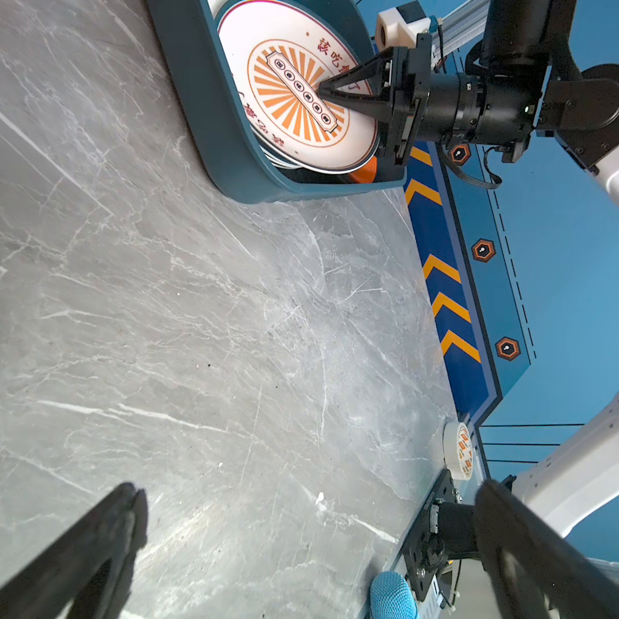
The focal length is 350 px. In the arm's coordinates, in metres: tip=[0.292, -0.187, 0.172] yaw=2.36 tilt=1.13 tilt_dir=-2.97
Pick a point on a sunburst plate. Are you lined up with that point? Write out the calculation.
Sunburst plate: at (297, 102)
Going straight down, the gripper lands at: (75, 476)
Offset right in the picture ~ 0.107 m
Offset up in the picture ~ 0.304 m
Picture right, in the arm's axes = (cos(yaw), sin(yaw)) = (cos(2.36), sin(2.36)) = (-0.710, 0.704)
Picture up, in the arm's axes = (-sin(yaw), cos(yaw)) = (-0.704, -0.710)
Move = offset right * picture right + offset up * picture up = 0.107 * (-0.710, 0.704) + 0.304 * (-0.704, -0.710) = (-0.290, -0.141) m
Goal = tip + move = (0.292, -0.187) + (-0.290, -0.141) = (0.002, -0.328) m
Distance to move = sqrt((-0.290)**2 + (-0.141)**2) = 0.322 m
Lined up (within 0.02 m)? 0.322 >= 0.02, so no
